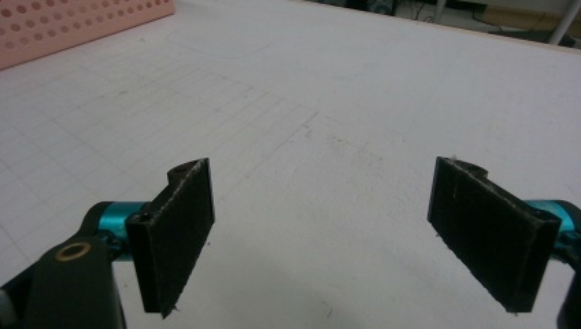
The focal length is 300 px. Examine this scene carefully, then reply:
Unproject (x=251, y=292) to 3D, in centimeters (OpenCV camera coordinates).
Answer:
(-2.0, 6.6, 15.1)

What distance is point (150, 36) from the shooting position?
16.13 inches

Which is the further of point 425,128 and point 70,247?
point 425,128

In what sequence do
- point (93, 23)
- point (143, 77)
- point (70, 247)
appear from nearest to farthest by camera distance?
point (70, 247) → point (143, 77) → point (93, 23)

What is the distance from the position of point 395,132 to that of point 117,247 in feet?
0.72

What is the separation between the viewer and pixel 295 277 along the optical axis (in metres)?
0.16

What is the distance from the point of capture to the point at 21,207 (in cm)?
19.6

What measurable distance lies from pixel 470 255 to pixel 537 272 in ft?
0.06

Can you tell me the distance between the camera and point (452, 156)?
0.22 meters

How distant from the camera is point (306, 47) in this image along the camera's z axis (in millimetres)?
368

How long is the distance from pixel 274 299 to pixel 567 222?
0.394ft

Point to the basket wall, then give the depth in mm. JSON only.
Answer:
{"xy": [76, 28], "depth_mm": 379}

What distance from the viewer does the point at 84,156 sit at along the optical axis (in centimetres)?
23.0

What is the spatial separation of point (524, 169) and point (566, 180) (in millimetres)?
25

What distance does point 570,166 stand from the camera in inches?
8.25

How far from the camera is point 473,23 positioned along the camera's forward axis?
2.08 metres

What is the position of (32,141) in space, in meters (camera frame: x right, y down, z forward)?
(-0.215, -0.019, 0.247)

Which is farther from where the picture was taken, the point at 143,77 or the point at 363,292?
the point at 143,77
